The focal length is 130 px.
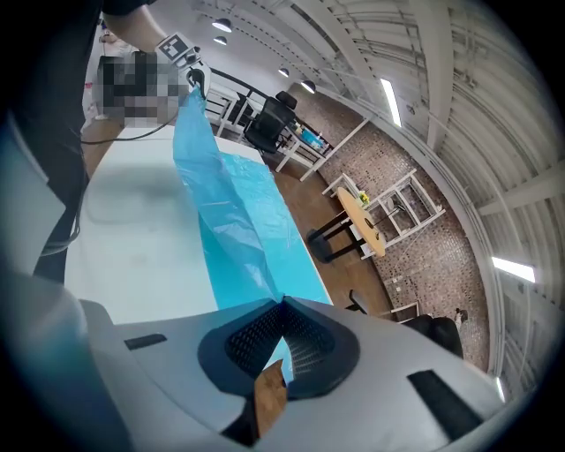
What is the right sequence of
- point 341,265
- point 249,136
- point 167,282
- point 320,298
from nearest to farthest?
point 167,282
point 320,298
point 249,136
point 341,265

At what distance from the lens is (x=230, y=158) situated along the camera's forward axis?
0.467 meters

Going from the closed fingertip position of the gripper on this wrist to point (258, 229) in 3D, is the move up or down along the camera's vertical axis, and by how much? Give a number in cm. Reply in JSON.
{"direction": "up", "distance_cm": 5.1}

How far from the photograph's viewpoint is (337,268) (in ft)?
6.391

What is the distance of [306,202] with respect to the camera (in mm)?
2494

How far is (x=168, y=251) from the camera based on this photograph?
0.199 metres

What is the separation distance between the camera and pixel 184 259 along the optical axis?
0.212 m

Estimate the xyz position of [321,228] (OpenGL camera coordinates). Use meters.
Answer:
(0.504, 0.012, -1.726)

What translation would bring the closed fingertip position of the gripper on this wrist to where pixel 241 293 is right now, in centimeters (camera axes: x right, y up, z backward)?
(-7.8, -7.6, -13.9)

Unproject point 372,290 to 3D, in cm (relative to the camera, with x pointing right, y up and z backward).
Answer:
(183.9, -128.6, -232.9)

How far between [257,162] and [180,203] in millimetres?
414

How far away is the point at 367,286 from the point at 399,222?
1723mm

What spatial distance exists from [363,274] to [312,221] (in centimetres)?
158.6

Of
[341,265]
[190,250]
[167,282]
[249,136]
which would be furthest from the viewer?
[341,265]

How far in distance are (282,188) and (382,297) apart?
3314mm

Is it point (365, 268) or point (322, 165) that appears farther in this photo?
point (322, 165)

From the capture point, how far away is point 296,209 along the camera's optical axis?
2120mm

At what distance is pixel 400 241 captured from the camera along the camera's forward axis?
2560 mm

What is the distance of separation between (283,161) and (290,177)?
17.32 inches

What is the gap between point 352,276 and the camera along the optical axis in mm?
2116

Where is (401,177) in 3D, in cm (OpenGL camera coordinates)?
(287.4, 125.6, -251.0)

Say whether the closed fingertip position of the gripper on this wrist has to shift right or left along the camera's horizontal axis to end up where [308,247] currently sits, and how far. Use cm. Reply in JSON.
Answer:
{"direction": "right", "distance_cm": 34.0}

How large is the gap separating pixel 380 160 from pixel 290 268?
4.055 meters

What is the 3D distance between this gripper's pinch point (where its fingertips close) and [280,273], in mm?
232

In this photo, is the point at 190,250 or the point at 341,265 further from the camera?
the point at 341,265

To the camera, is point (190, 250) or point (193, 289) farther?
point (190, 250)

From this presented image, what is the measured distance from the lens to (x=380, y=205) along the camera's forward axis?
292.0cm
